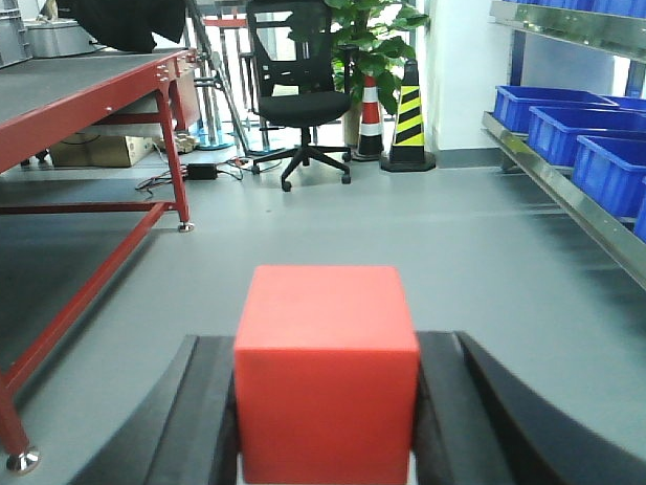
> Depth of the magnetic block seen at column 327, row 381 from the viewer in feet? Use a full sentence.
The range from the camera to the magnetic block seen at column 327, row 381 is 0.4 feet.
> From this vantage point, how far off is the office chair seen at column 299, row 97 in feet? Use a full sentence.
Measured from the camera, the office chair seen at column 299, row 97 is 9.6 feet away.
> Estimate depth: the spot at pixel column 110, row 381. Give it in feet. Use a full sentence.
The spot at pixel column 110, row 381 sits 5.2 feet from the camera.
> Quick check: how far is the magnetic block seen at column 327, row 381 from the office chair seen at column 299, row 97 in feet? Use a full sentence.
The straight-line distance between the magnetic block seen at column 327, row 381 and the office chair seen at column 299, row 97 is 9.6 feet.
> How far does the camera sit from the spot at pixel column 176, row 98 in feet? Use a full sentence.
Relative to the camera, the spot at pixel column 176, row 98 sits at a depth of 8.1 feet.
